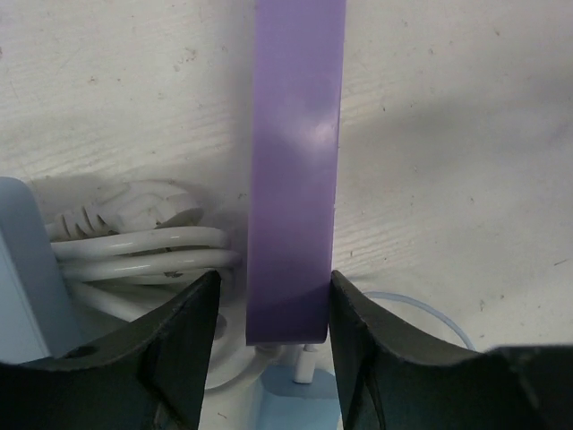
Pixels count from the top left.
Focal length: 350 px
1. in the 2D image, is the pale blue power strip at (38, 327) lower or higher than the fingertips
lower
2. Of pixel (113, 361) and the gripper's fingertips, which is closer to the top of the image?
the gripper's fingertips
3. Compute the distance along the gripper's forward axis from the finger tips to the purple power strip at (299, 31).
4.5 cm
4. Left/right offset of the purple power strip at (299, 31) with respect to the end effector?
1.1 cm to the right
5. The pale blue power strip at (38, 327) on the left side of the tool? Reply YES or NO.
YES
